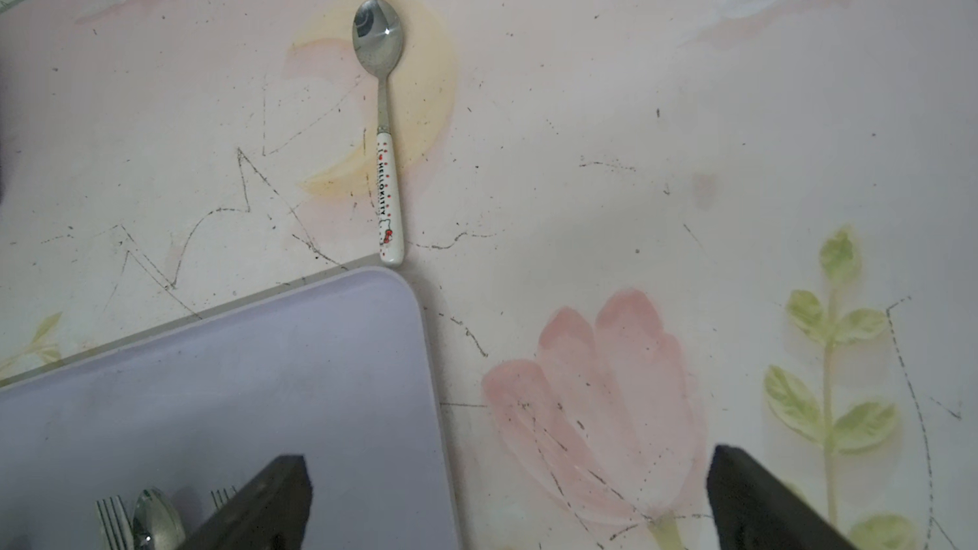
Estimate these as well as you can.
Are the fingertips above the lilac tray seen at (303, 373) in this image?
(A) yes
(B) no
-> (B)
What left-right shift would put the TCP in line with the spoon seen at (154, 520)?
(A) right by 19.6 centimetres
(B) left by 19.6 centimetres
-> (B)
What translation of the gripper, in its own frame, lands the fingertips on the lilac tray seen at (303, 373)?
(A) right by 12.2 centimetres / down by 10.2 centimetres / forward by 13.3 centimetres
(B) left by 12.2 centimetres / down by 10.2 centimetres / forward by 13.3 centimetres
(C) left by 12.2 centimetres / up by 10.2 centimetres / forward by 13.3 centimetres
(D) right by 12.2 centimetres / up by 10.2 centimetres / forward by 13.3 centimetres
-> (B)
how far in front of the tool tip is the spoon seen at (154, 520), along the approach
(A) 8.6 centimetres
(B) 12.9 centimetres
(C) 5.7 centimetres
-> (A)
